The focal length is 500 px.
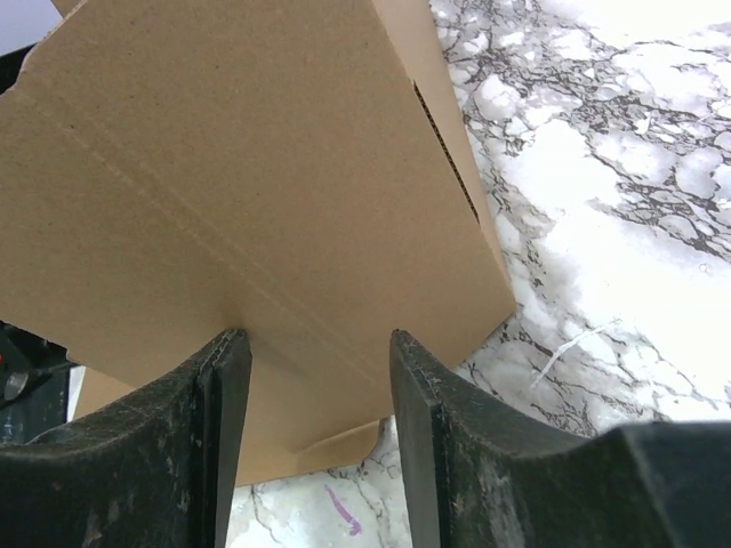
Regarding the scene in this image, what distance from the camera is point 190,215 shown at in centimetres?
11.5

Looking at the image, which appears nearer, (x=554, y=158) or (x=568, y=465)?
(x=568, y=465)

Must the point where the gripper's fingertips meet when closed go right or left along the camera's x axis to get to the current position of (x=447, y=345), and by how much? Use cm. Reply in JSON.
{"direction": "right", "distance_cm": 4.7}

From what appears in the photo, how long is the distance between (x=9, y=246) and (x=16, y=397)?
14.22 inches

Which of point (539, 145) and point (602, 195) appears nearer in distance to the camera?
point (602, 195)

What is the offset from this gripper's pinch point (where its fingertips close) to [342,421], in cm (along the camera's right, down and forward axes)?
(0.4, 4.5, 6.7)

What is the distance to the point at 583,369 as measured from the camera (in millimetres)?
197

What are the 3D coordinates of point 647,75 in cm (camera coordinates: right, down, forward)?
(13.7, -9.7, 24.8)

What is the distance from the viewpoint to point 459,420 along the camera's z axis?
79mm

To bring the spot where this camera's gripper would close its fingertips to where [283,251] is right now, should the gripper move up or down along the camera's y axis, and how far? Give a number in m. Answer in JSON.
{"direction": "up", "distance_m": 0.026}

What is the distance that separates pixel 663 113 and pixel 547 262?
88mm

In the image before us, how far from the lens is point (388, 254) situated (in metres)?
0.150

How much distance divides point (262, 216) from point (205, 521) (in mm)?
69

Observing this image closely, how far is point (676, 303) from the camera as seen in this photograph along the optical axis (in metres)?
0.193

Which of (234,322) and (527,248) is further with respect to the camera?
(527,248)

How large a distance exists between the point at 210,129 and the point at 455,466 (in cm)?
8.1

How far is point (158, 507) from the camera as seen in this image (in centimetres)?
7.1

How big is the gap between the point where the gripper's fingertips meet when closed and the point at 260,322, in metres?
0.018

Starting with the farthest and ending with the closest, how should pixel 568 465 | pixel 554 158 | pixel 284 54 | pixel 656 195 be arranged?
pixel 554 158
pixel 656 195
pixel 284 54
pixel 568 465

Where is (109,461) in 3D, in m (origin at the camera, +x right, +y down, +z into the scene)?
(-0.031, 0.022, 0.057)

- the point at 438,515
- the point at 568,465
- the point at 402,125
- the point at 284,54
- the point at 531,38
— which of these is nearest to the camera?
the point at 568,465

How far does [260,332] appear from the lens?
0.154 m

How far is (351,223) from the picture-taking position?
13.5cm

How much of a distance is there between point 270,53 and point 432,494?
8.7 cm

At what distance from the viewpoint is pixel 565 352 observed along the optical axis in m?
0.203

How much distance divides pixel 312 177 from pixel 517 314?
0.440ft

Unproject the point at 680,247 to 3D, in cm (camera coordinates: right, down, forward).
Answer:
(12.4, -1.1, 20.2)
